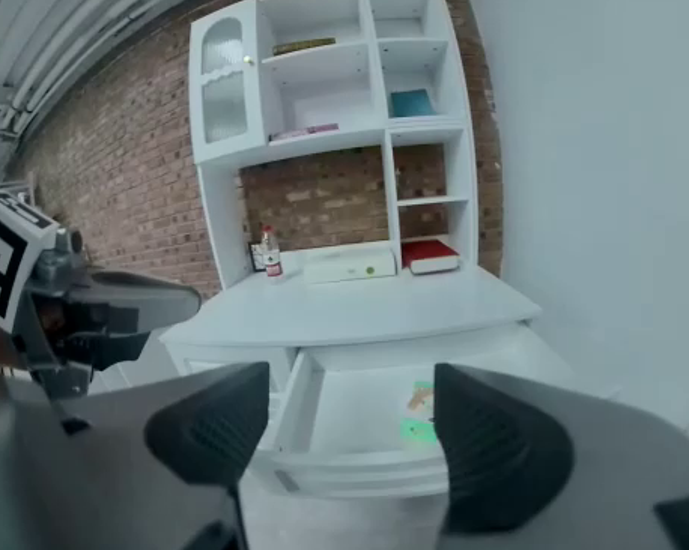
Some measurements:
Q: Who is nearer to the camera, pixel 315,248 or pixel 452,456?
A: pixel 452,456
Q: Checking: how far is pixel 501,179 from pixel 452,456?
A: 127.2 centimetres
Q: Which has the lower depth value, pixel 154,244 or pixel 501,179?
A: pixel 501,179
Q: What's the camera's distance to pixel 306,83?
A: 79.1 centimetres
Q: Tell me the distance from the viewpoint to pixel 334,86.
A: 80.6 centimetres
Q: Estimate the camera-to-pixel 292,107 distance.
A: 85.2 centimetres
